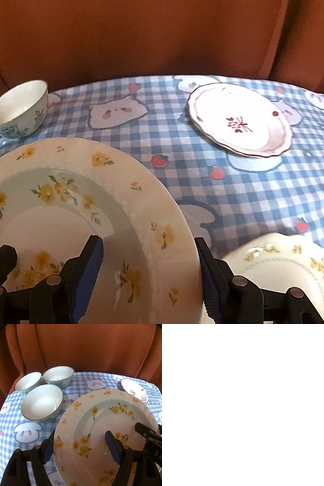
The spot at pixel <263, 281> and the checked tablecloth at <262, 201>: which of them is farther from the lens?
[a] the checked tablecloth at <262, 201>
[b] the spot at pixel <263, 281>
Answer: [a] the checked tablecloth at <262, 201>
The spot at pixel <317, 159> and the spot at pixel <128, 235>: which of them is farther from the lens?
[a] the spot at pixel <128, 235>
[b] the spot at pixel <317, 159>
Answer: [b] the spot at pixel <317, 159>
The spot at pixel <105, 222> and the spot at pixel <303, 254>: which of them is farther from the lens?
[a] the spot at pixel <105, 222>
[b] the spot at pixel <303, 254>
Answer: [b] the spot at pixel <303, 254>
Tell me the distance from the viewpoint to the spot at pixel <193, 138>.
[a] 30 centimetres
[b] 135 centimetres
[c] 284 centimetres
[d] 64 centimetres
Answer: [a] 30 centimetres
